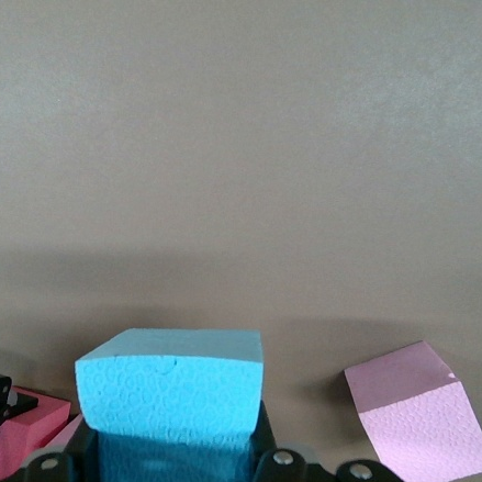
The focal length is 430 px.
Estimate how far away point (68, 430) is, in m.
0.304
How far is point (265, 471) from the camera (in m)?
0.108
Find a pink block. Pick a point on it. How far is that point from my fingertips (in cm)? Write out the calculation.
Where the fingertips would meet: at (177, 420), depth ≈ 16.4 cm
Pink block: at (416, 414), depth ≈ 24.3 cm
Forward = object depth - fingertip depth = 24.3 - 16.4 = 7.9 cm
Right of the fingertips ≈ 13.2 cm
Down from the fingertips ≈ 2.6 cm
Straight-line distance = sqrt(forward^2 + right^2 + down^2) = sqrt(7.9^2 + 13.2^2 + 2.6^2) = 15.6 cm
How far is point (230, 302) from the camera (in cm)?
31.4
